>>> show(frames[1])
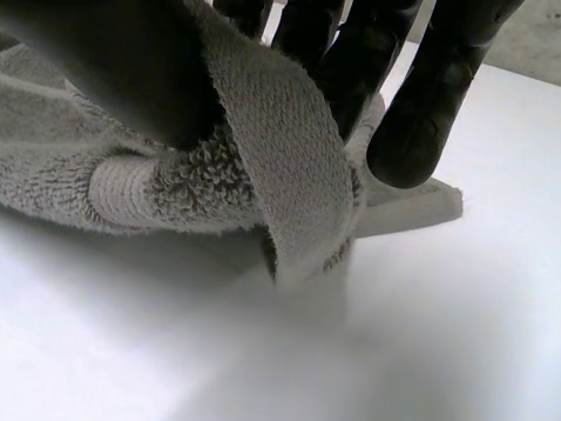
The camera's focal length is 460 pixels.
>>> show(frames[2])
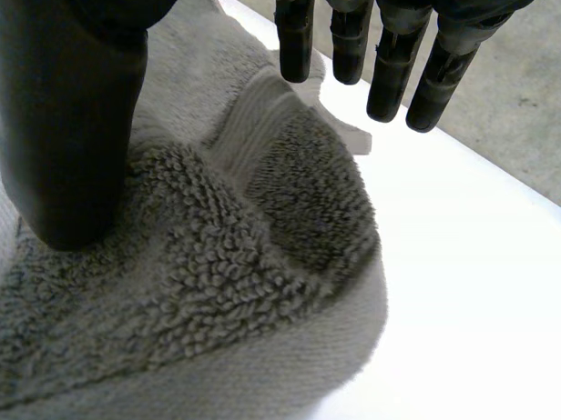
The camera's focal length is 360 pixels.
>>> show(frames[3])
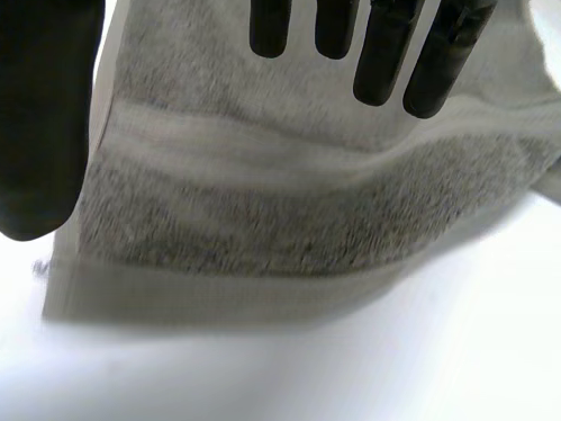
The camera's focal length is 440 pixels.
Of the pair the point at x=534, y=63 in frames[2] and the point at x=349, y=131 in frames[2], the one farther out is the point at x=534, y=63 in frames[2].
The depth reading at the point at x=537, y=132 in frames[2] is 0.592 meters.
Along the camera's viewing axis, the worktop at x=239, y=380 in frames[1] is 0.182 meters out.
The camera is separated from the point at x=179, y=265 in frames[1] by 0.223 meters.
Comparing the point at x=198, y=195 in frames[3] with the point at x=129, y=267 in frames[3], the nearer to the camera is the point at x=129, y=267 in frames[3].
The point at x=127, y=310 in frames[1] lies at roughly 0.196 meters from the camera.
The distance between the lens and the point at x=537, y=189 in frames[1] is 0.343 meters.
